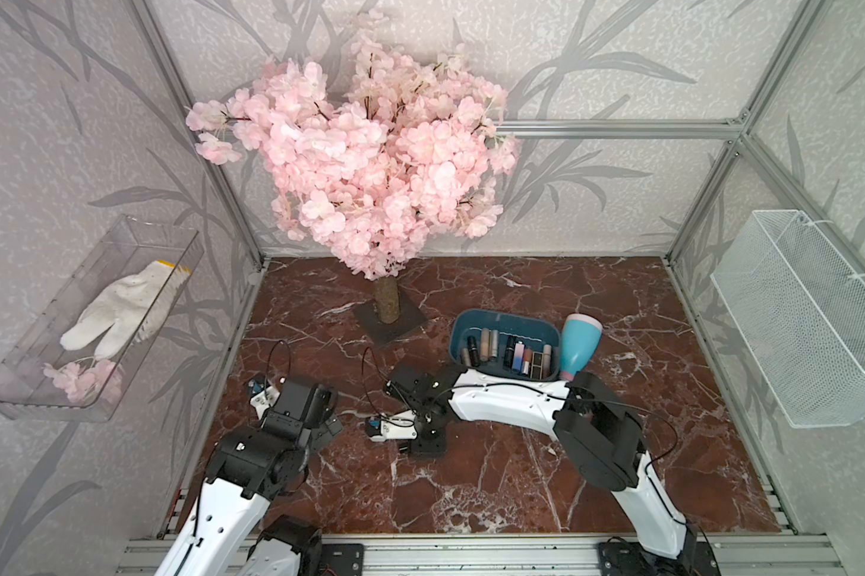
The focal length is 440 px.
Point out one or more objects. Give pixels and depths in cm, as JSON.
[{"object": "white work glove", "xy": [129, 309], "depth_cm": 68.6}, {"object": "aluminium front rail", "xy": [400, 569], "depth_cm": 76.2}, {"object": "pink flower sprig", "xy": [92, 382], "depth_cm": 60.9}, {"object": "pink cherry blossom tree", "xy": [413, 151], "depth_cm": 67.5}]
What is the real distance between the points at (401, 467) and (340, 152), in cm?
61.1
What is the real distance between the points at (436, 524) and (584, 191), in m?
0.846
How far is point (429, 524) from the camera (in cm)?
80.0
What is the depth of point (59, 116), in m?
0.645
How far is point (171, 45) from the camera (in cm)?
84.1
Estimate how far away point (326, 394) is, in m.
0.592
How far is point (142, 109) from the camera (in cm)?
81.8
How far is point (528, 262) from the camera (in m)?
1.220
